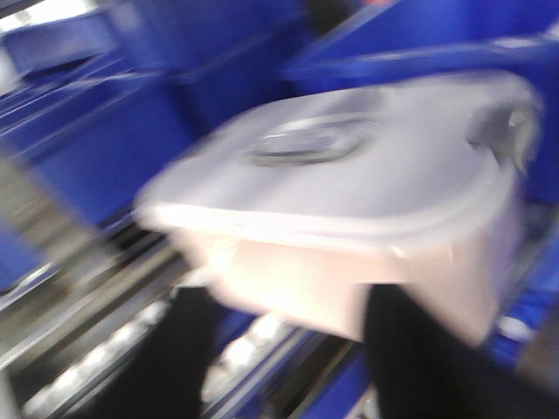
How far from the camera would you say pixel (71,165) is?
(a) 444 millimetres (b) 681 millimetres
(b)
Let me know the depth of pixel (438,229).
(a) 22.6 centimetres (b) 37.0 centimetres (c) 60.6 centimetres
(a)
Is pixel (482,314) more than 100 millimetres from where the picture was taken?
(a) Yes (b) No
(a)
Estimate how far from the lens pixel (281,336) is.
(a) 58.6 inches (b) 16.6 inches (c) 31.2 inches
(b)
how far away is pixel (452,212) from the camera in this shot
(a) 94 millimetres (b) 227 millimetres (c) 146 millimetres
(b)
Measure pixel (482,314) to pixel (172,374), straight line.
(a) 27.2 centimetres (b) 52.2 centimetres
(a)
